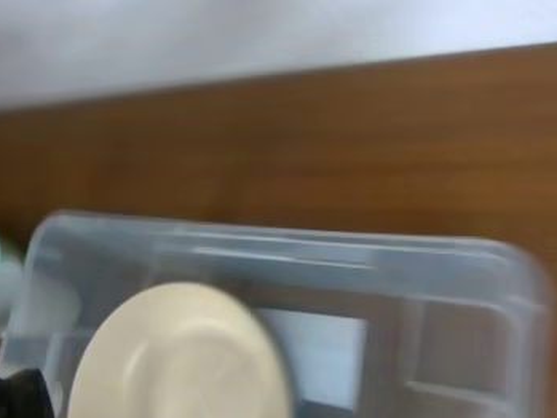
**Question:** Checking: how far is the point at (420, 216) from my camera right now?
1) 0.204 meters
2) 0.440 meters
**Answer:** 2)

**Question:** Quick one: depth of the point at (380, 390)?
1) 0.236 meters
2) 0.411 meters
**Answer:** 2)

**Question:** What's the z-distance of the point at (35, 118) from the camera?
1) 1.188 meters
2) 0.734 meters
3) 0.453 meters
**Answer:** 2)

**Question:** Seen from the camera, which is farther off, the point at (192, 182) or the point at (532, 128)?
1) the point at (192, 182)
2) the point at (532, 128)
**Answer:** 1)

